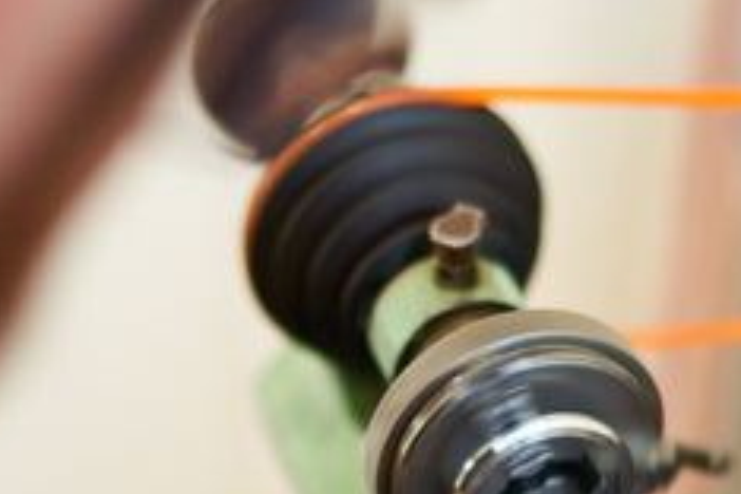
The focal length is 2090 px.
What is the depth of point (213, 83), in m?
0.452
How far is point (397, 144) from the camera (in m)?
0.415
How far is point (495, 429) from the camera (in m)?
0.366
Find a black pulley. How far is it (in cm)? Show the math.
Location: (384, 213)
Endpoints: (251, 280), (517, 140)
Size in pixels = sqrt((517 - 251)^2 + (280 - 140)^2) = 301 px
Physical size: about 6.0 cm
Depth = focal length * physical size / size in pixels = 2090 * 6.0 / 301 = 41.7 cm
